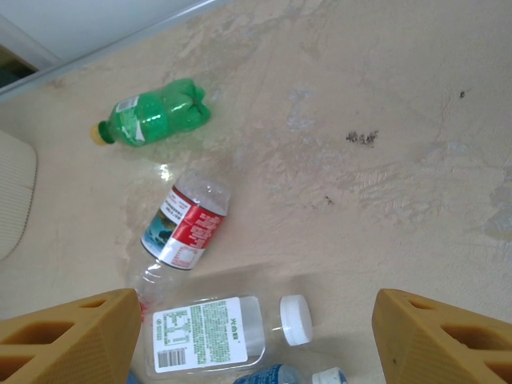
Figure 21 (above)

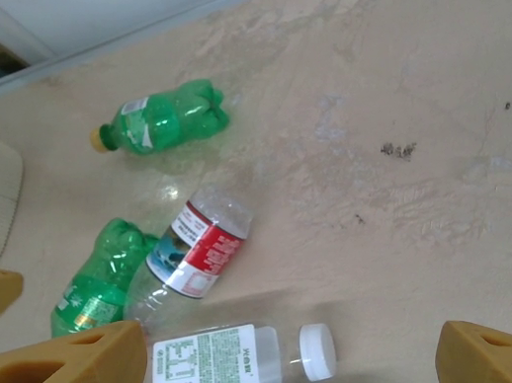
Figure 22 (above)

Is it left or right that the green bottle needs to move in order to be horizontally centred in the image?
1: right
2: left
1
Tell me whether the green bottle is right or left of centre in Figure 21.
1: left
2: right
1
